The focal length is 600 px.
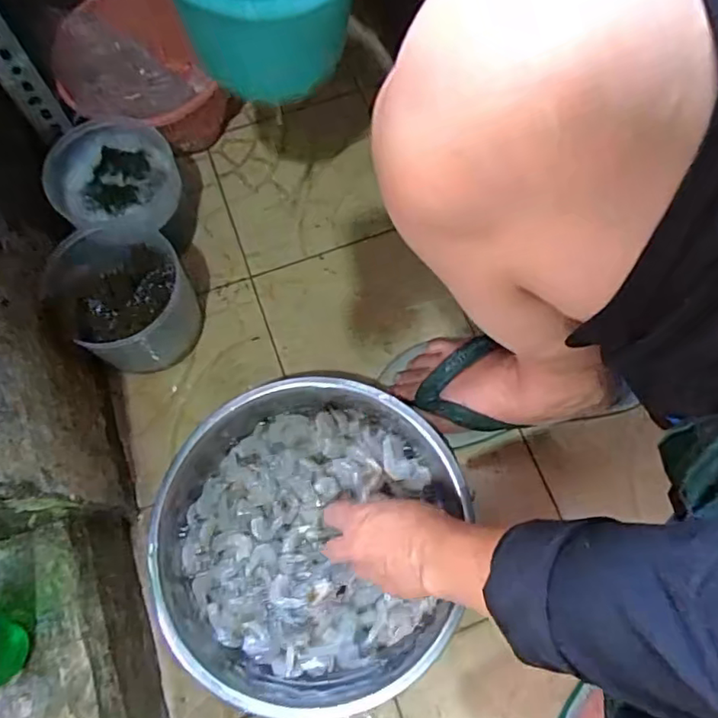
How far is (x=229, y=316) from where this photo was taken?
645 mm

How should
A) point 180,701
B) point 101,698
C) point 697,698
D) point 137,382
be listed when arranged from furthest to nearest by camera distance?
1. point 137,382
2. point 180,701
3. point 101,698
4. point 697,698

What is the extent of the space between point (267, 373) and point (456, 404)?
200 millimetres

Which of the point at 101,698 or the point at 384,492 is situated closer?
the point at 101,698

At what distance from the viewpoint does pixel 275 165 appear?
717 millimetres

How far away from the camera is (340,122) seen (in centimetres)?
75.4

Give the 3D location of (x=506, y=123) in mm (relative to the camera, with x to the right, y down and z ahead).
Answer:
(48, -77, 195)

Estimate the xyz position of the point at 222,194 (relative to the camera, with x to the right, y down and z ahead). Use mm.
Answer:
(-161, -193, 706)

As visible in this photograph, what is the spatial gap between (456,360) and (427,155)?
353mm

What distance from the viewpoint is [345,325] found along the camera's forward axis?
2.091ft

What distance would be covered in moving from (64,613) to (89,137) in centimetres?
44.9

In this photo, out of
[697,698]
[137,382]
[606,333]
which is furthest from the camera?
[137,382]

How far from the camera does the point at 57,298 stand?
51.6cm

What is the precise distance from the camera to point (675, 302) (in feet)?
0.806

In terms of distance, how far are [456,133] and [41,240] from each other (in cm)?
50.7

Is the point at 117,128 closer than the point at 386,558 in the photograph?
No

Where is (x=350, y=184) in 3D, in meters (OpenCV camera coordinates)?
(-0.010, -0.202, 0.692)

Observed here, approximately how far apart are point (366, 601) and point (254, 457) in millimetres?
162

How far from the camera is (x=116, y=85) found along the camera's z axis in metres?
0.610

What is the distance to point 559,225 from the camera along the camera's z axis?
0.219 m

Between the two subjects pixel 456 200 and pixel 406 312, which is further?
pixel 406 312

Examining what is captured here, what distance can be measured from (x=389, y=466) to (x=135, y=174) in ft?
1.301

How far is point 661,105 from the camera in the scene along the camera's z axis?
0.192 metres
